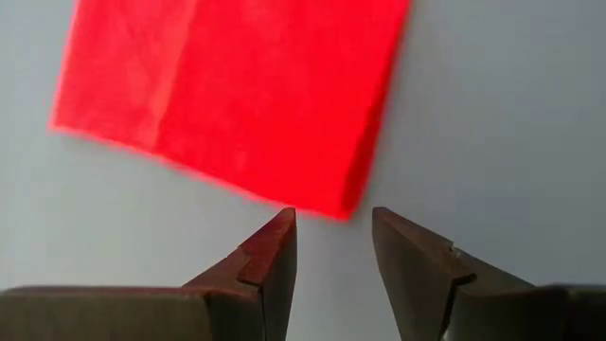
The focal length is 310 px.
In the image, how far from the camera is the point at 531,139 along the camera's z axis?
116mm

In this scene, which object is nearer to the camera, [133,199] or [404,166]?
[404,166]

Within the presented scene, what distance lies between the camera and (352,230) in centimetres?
13.8

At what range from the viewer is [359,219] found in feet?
0.452

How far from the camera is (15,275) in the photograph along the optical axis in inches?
9.04

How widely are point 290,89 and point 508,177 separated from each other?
0.105 metres

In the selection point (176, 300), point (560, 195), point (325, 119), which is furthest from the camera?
point (325, 119)

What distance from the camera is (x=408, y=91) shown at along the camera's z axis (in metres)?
0.135

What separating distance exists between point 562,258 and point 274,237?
106mm

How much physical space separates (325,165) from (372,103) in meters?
0.036

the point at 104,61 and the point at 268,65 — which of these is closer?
the point at 268,65

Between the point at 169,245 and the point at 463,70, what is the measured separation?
175mm

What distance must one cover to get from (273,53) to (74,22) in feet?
0.540

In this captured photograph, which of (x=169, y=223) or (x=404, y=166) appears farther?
(x=169, y=223)

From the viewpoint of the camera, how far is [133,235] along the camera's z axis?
18.8 centimetres

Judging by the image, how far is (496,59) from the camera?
123 millimetres

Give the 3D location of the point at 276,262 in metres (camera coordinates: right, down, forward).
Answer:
(-0.006, 0.020, 0.069)

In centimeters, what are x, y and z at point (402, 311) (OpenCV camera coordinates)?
(2.6, 3.7, 8.2)

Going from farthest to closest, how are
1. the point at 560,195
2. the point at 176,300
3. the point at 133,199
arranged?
the point at 133,199 > the point at 560,195 > the point at 176,300

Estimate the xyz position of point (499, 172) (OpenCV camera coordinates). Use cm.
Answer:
(7.6, 0.0, 11.9)

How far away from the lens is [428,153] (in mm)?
129

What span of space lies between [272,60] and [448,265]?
134 mm

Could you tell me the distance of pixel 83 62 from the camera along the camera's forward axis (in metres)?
0.212
